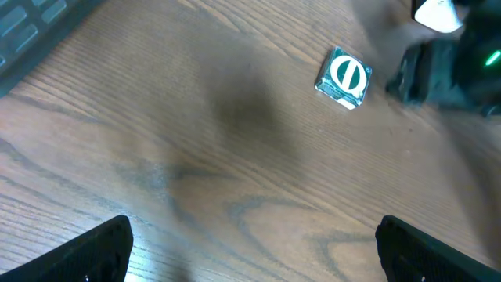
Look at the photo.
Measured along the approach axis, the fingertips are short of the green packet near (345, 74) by 0.269 m.
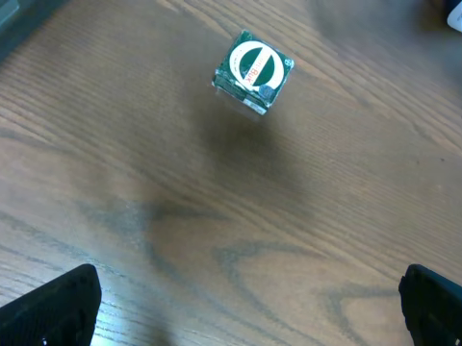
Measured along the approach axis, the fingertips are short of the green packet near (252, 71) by 0.243 m.
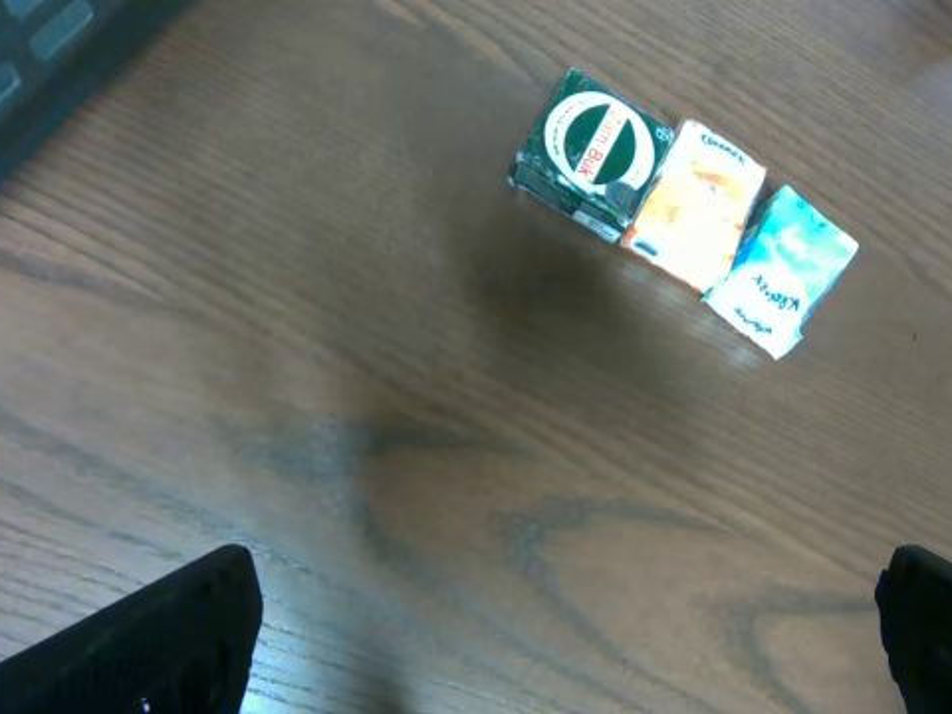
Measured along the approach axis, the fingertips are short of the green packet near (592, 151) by 0.248 m.
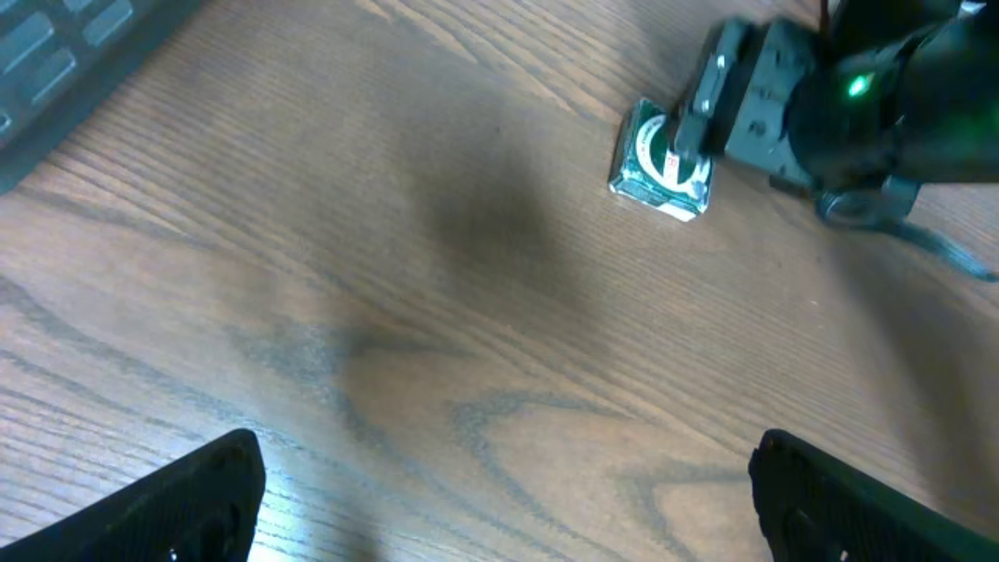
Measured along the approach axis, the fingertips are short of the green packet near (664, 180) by 0.245 m.
